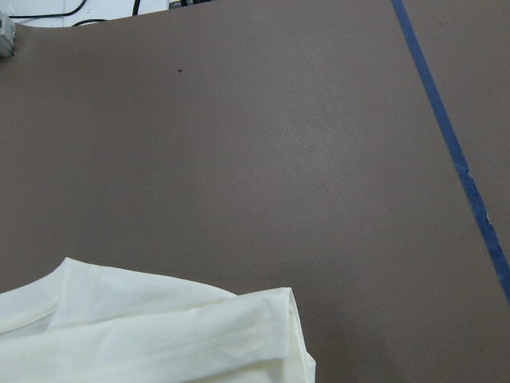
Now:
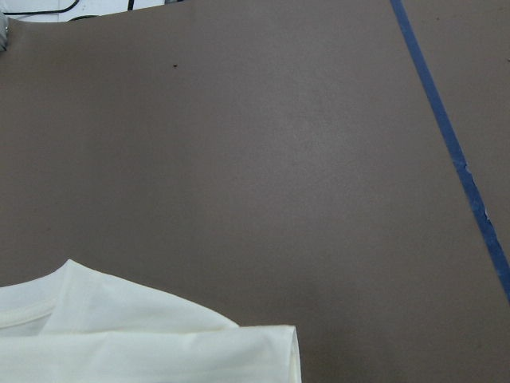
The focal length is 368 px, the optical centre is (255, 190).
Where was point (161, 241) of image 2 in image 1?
[166, 245]
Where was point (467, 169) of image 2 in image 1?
[469, 174]
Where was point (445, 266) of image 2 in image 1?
[447, 271]
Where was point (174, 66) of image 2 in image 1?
[179, 71]
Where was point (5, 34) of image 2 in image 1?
[12, 39]
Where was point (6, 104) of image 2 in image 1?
[14, 109]
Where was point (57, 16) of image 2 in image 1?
[62, 20]
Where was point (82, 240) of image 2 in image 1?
[88, 243]
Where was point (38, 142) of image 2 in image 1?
[45, 146]
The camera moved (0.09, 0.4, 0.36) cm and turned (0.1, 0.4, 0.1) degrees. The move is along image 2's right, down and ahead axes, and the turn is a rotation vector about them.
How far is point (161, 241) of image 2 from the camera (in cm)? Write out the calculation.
Match in image 1: (166, 245)
Lens distortion: small
Without the rotation = (166, 245) rotated by (-0.1, -0.4, -0.1) degrees = (163, 246)
Disparity in y = 246 − 241 = 5 px, too small to triangulate
Depth ≈ 28.0 cm
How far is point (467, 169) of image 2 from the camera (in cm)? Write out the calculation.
Match in image 1: (469, 174)
Lens distortion: small
Without the rotation = (469, 174) rotated by (-0.1, -0.4, -0.1) degrees = (466, 174)
Disparity in y = 174 − 169 = 5 px, too small to triangulate
Depth ≈ 28.7 cm
